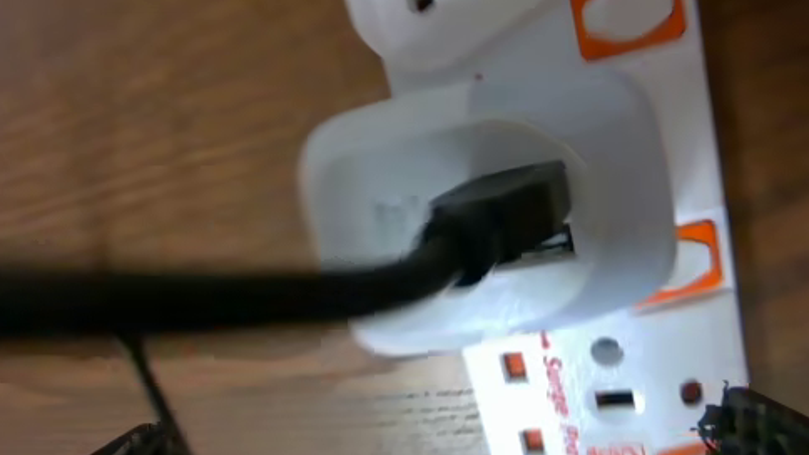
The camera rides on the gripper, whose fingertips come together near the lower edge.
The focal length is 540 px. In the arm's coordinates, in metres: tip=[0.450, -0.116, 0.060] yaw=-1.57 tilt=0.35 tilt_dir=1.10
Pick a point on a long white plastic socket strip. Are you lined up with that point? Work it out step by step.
Long white plastic socket strip: pixel (585, 387)
Where the gripper would land: (480, 343)
Offset right in the picture ≈ 0.027 m
Offset up in the picture ≈ -0.007 m
Picture right, in the arm's axes = (cos(yaw), sin(yaw)) = (cos(-1.57), sin(-1.57)) = (0.001, -1.000)
Picture up, in the arm's axes = (-sin(yaw), cos(yaw)) = (1.000, 0.001)
Move = offset right × picture right + offset up × picture up = 0.027 × (0.001, -1.000) + (-0.007) × (1.000, 0.001) = (-0.007, -0.027) m
Target = tip + move = (0.450, -0.116) + (-0.007, -0.027) = (0.443, -0.143) m
Distance to move = √((-0.007)² + (-0.027)²) = 0.028 m
Lined up (within 0.02 m)? 0.028 ≥ 0.02, so no
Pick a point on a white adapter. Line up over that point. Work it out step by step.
White adapter: pixel (403, 148)
Where the gripper would land: (480, 343)
Offset right in the picture ≈ -0.007 m
Offset up in the picture ≈ 0.051 m
Picture right, in the arm's axes = (cos(yaw), sin(yaw)) = (cos(-1.57), sin(-1.57)) = (0.001, -1.000)
Picture up, in the arm's axes = (-sin(yaw), cos(yaw)) = (1.000, 0.001)
Move = offset right × picture right + offset up × picture up = -0.007 × (0.001, -1.000) + 0.051 × (1.000, 0.001) = (0.051, 0.007) m
Target = tip + move = (0.450, -0.116) + (0.051, 0.007) = (0.501, -0.109) m
Distance to move = √(0.051² + 0.007²) = 0.051 m
Lined up to begin with (within 0.02 m)? 0.051 ≥ 0.02, so no
